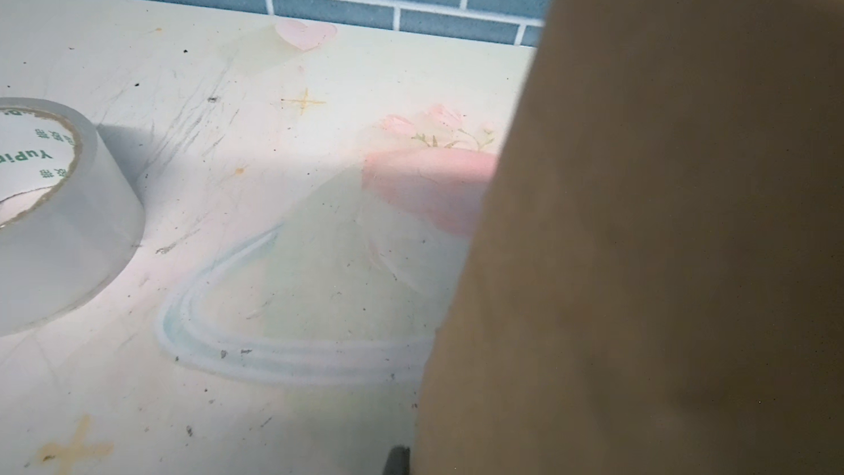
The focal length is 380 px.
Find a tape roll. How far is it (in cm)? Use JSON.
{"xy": [37, 216], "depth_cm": 14.5}
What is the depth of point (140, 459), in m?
0.141
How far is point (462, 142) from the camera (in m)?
0.269
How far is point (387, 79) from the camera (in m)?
0.307
